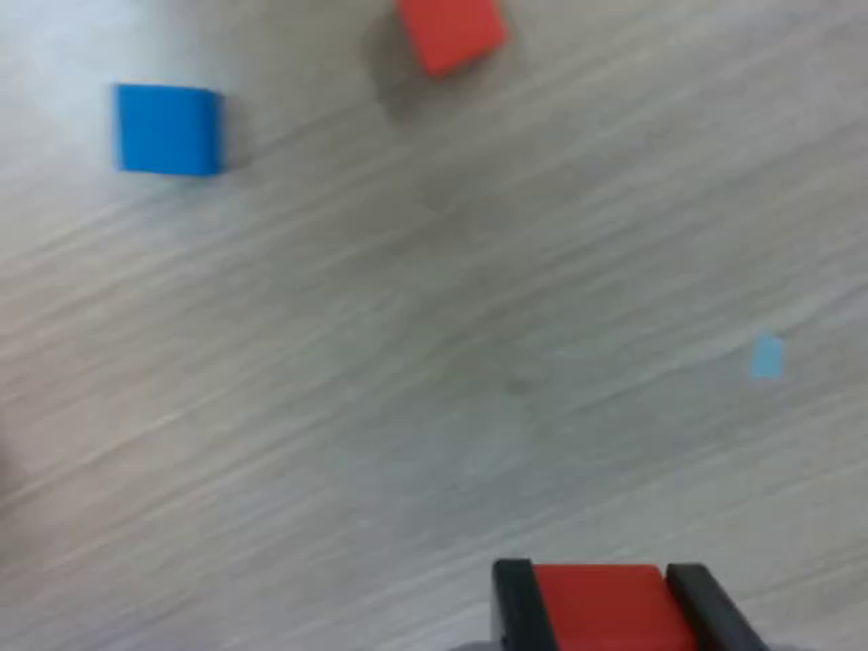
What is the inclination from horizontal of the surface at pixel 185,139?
1°

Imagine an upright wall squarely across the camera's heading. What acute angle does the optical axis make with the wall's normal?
75°

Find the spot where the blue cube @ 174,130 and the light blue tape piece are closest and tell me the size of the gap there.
0.189 m

